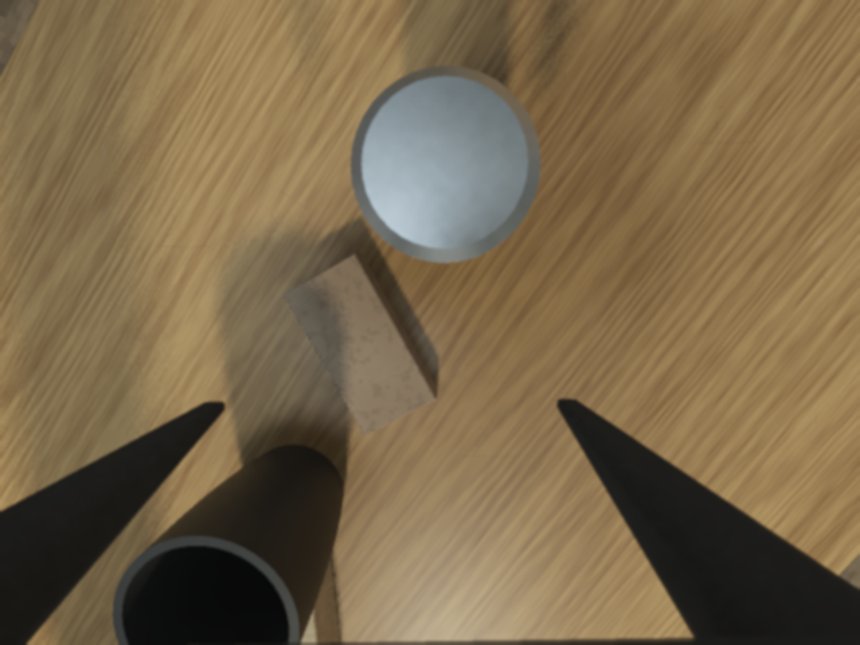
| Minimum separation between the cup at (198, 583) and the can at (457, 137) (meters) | 0.124 |
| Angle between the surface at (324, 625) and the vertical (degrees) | 0 |
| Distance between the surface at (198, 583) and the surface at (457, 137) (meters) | 0.234 |
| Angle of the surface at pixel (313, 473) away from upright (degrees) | 6 |
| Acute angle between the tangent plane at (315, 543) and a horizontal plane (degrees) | 88 |
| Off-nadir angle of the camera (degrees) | 9 |
